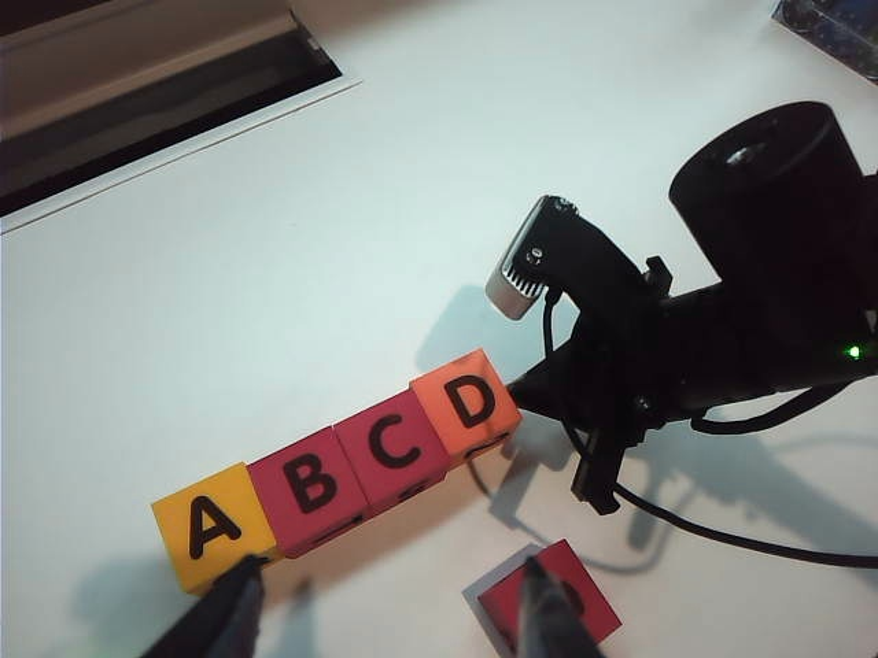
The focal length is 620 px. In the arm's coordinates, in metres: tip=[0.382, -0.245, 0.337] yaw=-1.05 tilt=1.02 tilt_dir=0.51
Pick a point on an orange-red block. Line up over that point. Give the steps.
Orange-red block: at (469, 403)
Spot straight below the gripper: (415, 654)
Offset right in the picture: about 0.026 m
Offset up in the picture: about 0.129 m
Picture right, in the arm's axes = (cos(yaw), sin(yaw)) = (cos(-1.05), sin(-1.05)) = (0.498, -0.867)
Picture up, in the arm's axes = (-sin(yaw), cos(yaw)) = (0.867, 0.498)
Move = offset right * picture right + offset up * picture up = 0.026 * (0.498, -0.867) + 0.129 * (0.867, 0.498) = (0.125, 0.042) m
New position = tip + move = (0.382, -0.245) + (0.125, 0.042) = (0.507, -0.203) m
Distance to move = sqrt(0.125^2 + 0.042^2) = 0.132 m
Lined up already (within 0.02 m)? 0.132 >= 0.02, so no
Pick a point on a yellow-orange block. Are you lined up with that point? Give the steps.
Yellow-orange block: at (210, 524)
Spot straight below the gripper: (415, 654)
Offset right in the picture: about -0.109 m
Offset up in the picture: about 0.057 m
Picture right, in the arm's axes = (cos(yaw), sin(yaw)) = (cos(-1.05), sin(-1.05)) = (0.498, -0.867)
Picture up, in the arm's axes = (-sin(yaw), cos(yaw)) = (0.867, 0.498)
Move = offset right * picture right + offset up * picture up = -0.109 * (0.498, -0.867) + 0.057 * (0.867, 0.498) = (-0.005, 0.123) m
New position = tip + move = (0.382, -0.245) + (-0.005, 0.123) = (0.377, -0.122) m
Distance to move = sqrt((-0.005)^2 + 0.123^2) = 0.123 m
Lined up (within 0.02 m)? 0.123 >= 0.02, so no
